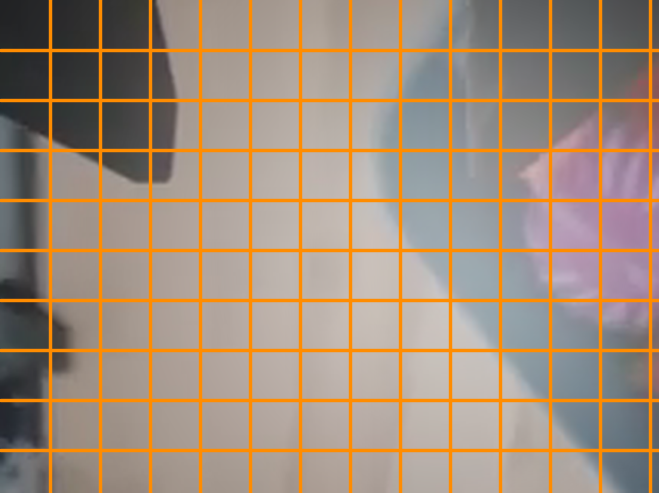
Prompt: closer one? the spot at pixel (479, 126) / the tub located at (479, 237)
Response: It looks like the spot at pixel (479, 126) is nearer.

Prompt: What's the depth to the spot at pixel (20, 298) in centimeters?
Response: 47.5 centimeters.

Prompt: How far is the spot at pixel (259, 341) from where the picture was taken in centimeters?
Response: Close to 38.7 centimeters.

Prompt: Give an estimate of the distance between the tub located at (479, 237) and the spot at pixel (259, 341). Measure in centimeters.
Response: approx 14.5 centimeters

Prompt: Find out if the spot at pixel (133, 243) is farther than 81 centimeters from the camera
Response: No

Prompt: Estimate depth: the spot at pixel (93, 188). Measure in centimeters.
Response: I'd estimate 42.5 centimeters.

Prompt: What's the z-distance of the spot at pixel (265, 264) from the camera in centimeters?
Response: It's about 37.4 centimeters away.

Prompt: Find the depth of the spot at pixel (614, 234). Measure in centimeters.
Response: Its depth is about 23.2 centimeters.

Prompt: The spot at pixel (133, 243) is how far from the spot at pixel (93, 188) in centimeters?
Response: It's about 3.0 centimeters.

